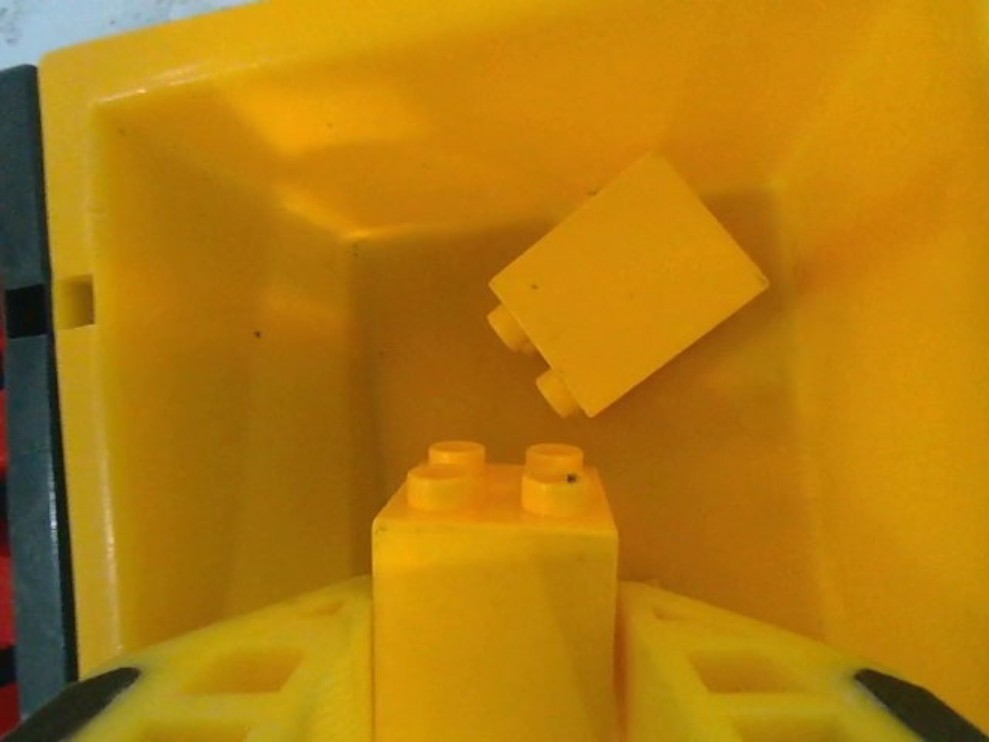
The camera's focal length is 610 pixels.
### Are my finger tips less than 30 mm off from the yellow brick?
yep

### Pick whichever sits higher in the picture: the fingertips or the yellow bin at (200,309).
the yellow bin at (200,309)

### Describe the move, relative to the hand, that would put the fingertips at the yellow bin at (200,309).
left by 49 mm; up by 40 mm; forward by 24 mm

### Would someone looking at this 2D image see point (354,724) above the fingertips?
nope

